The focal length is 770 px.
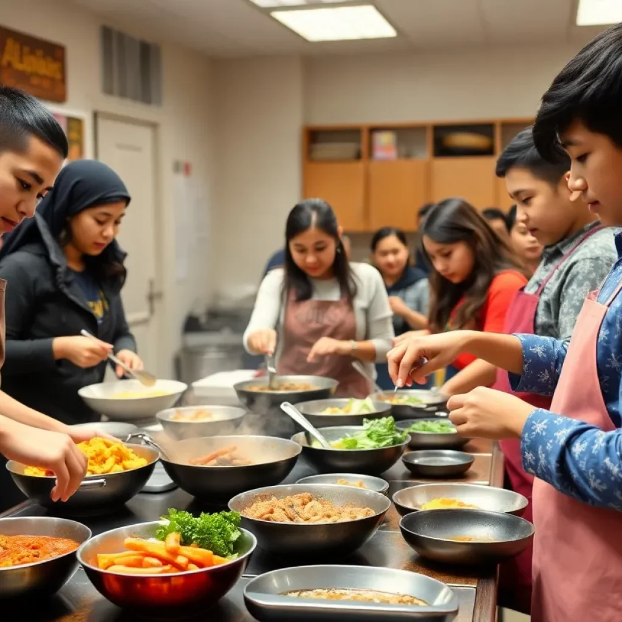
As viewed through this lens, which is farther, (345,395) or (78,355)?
(345,395)

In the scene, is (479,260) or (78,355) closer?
(78,355)

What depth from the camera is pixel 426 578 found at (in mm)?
1279

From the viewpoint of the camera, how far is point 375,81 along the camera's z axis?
7.16 meters

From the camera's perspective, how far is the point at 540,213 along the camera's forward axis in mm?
2182

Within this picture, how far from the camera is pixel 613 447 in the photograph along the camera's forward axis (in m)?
1.17

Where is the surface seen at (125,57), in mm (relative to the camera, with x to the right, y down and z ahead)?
(-1381, -1887, 5711)

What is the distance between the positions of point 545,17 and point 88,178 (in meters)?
4.42

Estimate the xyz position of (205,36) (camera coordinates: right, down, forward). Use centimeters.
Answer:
(-86, -224, 626)

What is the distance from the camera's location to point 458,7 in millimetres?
5535

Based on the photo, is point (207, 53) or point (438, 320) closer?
point (438, 320)

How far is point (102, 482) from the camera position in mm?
1650

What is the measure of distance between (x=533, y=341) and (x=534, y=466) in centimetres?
52

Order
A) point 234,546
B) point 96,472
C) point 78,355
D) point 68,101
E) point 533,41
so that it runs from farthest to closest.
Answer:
point 533,41 → point 68,101 → point 78,355 → point 96,472 → point 234,546

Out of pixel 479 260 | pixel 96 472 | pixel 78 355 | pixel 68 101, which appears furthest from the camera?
pixel 68 101

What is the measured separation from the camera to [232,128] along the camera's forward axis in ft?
24.1

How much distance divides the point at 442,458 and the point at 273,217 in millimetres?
5369

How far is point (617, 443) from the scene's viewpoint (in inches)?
46.0

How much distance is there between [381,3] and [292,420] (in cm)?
376

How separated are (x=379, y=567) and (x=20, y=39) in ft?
13.7

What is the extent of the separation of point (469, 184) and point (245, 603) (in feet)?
19.4

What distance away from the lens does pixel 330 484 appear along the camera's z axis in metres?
1.70

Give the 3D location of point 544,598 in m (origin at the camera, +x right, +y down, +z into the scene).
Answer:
(0.46, 0.56, 1.50)
